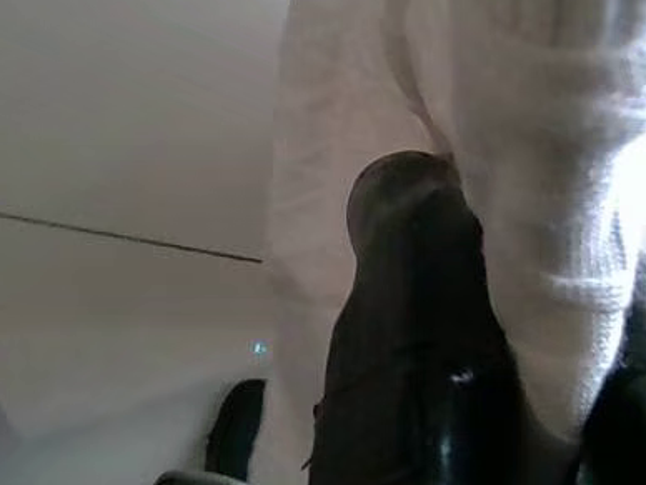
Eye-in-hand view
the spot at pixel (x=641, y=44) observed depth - 6.4 cm
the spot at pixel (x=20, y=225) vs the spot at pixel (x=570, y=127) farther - The spot at pixel (x=20, y=225)
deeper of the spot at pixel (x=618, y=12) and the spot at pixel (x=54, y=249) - The spot at pixel (x=54, y=249)
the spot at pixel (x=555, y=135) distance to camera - 7.1 cm
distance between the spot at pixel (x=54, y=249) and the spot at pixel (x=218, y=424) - 20.7 cm
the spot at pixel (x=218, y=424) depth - 59.5 cm
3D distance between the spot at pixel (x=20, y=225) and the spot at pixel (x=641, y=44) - 60.8 cm
